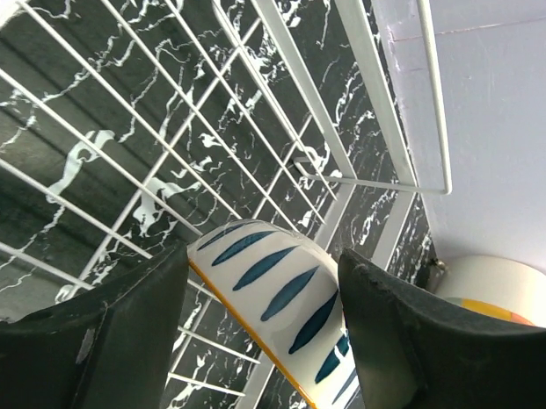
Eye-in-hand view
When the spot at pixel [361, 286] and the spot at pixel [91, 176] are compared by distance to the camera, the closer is the spot at pixel [361, 286].
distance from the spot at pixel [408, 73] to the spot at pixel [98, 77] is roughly 41.8 cm
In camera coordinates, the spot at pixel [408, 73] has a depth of 47.6 cm.
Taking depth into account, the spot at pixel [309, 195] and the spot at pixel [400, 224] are 10.9 cm apart.
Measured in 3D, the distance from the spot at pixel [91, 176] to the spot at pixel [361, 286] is 16.3 cm.
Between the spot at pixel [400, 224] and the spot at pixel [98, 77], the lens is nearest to the spot at pixel [98, 77].
